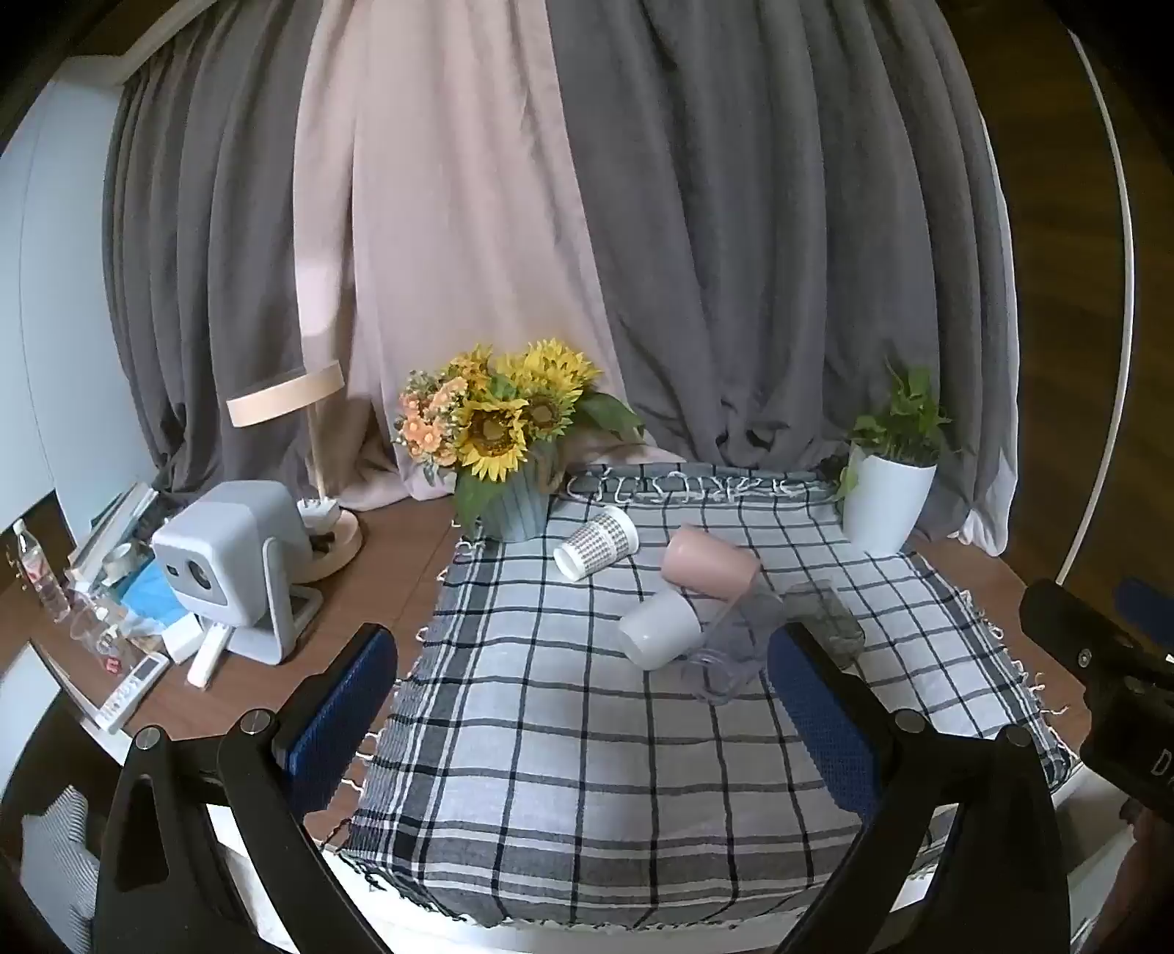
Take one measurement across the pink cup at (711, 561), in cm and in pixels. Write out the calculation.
True size ≈ 6.6 cm
Endpoints: (699, 591), (721, 540)
Apparent size = √((721 − 699)² + (591 − 540)²) = 56 px
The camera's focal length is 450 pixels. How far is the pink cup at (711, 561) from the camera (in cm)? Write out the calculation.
Depth = focal length × true size ÷ apparent size = 450 × 6.6 ÷ 56 = 53.0 cm
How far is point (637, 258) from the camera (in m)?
0.581
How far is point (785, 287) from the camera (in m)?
0.550
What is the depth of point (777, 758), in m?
0.322
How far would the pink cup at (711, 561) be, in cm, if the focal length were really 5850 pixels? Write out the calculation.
Depth = focal length × true size ÷ apparent size = 5850 × 6.6 ÷ 56 = 689.5 cm
